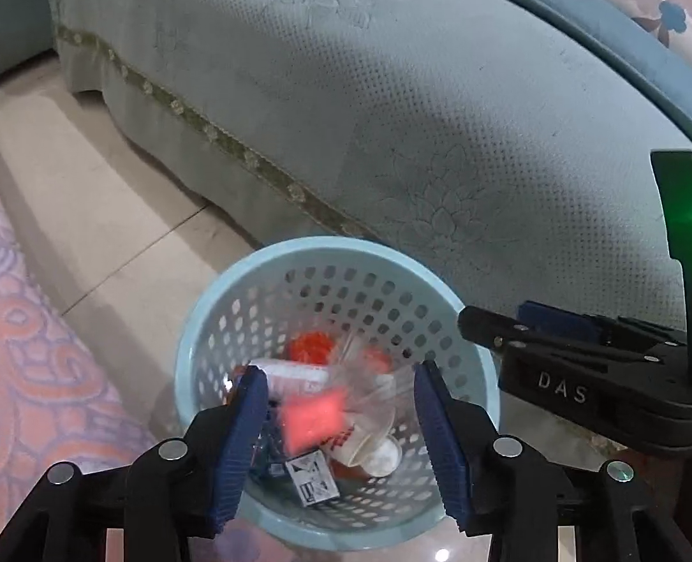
Input: Relative to the camera, is the spot at [406, 130] nearer than the spot at [153, 228]? (Y/N)
Output: Y
Input: What's the depth of the spot at [228, 68] in this frame? Write numbers in words.
Output: thirty-nine centimetres
Input: At what distance from the camera does the spot at [543, 183] appear? Write numbers in words.
Output: twenty-eight centimetres
Input: What distance separates the spot at [80, 196] from the camera? Write numbers in words.
Output: sixty-one centimetres
Input: Is the distance from the camera to the spot at [246, 404] smaller than the distance from the camera to the spot at [286, 357]? (Y/N)
Output: Y
